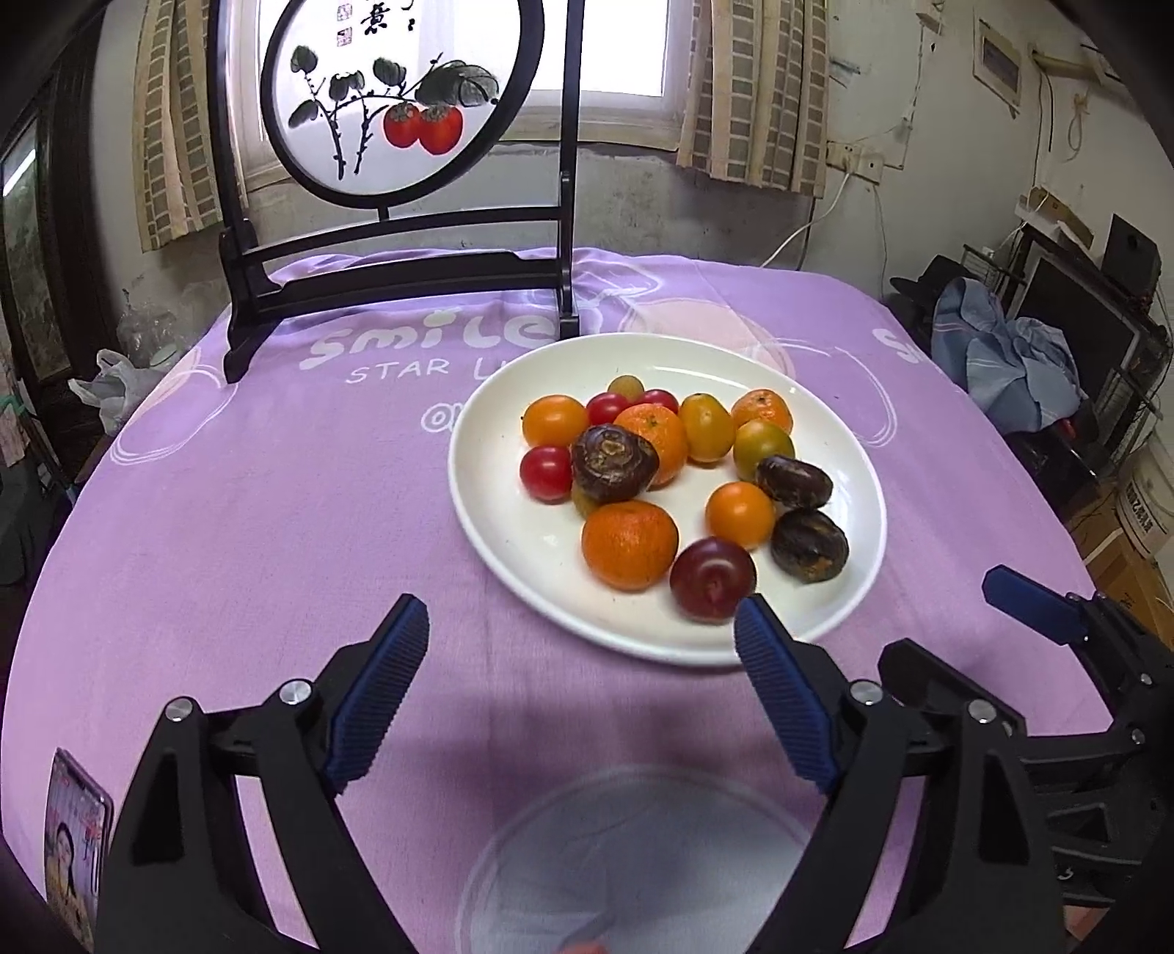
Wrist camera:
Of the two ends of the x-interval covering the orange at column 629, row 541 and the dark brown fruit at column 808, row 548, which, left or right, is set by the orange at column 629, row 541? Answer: left
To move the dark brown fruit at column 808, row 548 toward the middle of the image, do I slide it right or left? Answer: left
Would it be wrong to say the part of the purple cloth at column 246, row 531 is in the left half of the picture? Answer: no
